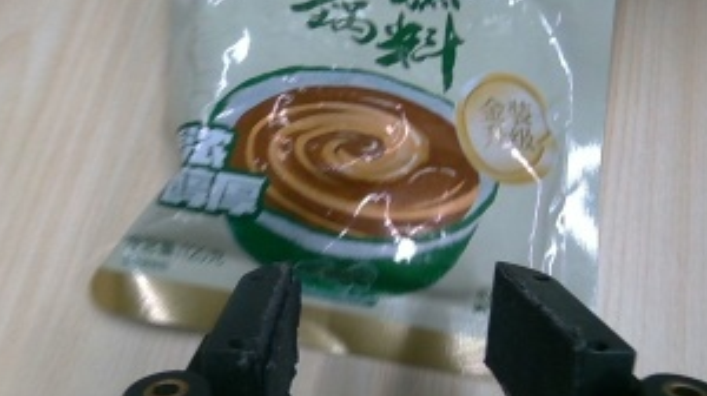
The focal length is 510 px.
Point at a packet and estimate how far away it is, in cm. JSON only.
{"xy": [387, 111], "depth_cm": 13.1}
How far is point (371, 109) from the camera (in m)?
0.131
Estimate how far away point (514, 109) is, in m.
0.142
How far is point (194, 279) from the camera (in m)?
0.124
